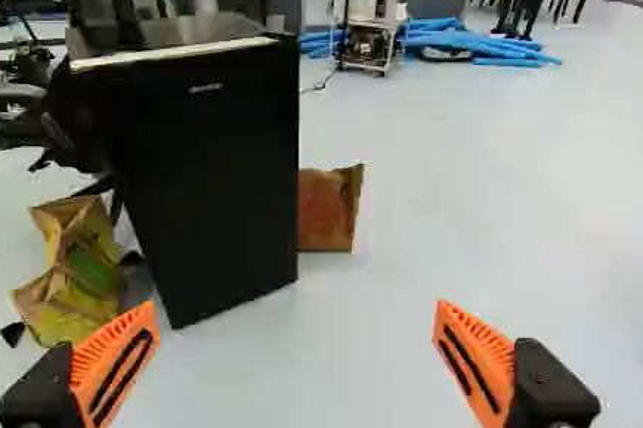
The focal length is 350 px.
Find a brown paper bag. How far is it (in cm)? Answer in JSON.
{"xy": [327, 207], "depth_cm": 131.0}
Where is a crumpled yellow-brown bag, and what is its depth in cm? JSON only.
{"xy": [83, 269], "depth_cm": 109.3}
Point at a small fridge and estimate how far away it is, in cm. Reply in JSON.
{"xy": [218, 167], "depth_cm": 85.2}
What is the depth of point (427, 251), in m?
1.406
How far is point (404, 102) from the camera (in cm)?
257.0
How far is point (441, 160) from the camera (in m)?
1.941
